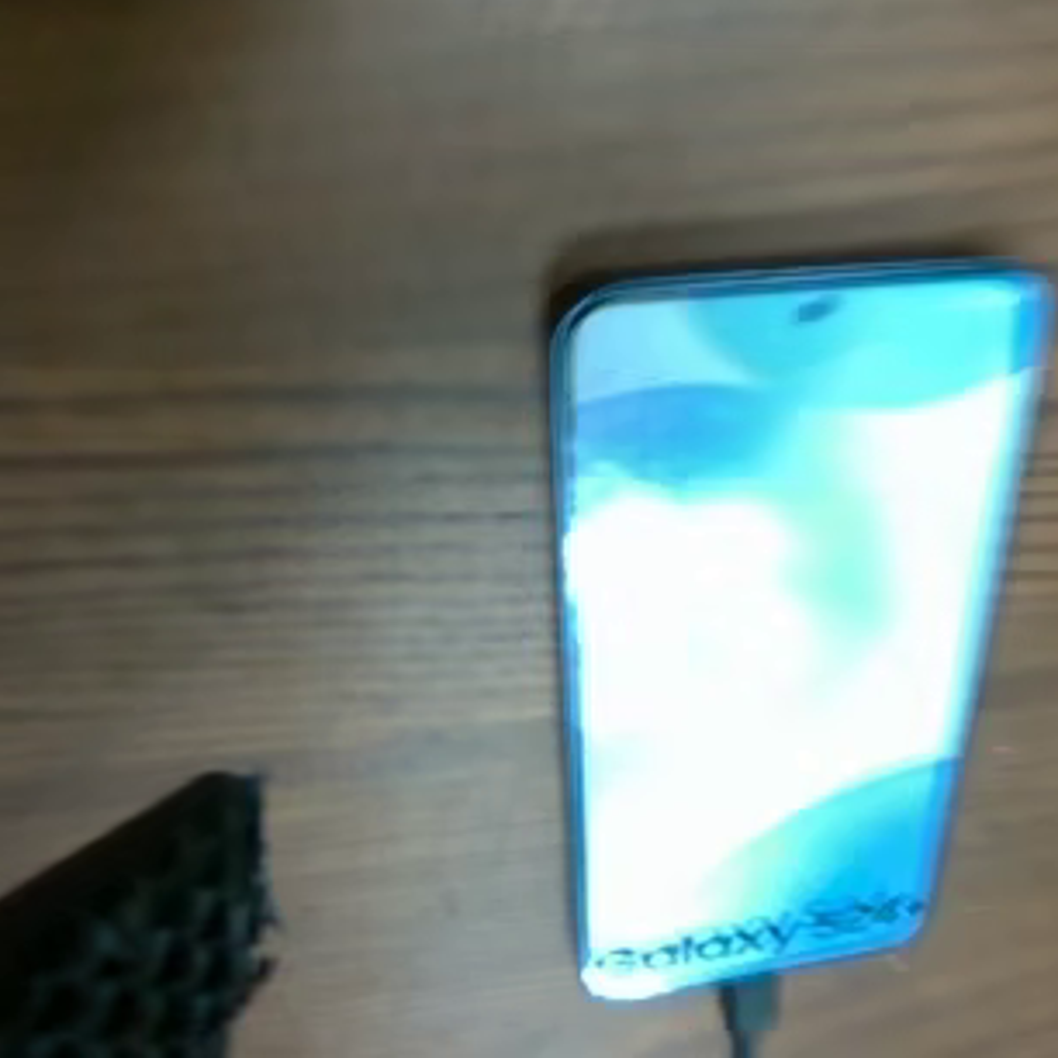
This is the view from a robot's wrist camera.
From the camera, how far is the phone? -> 6.7 inches
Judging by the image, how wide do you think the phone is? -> 3.0 inches
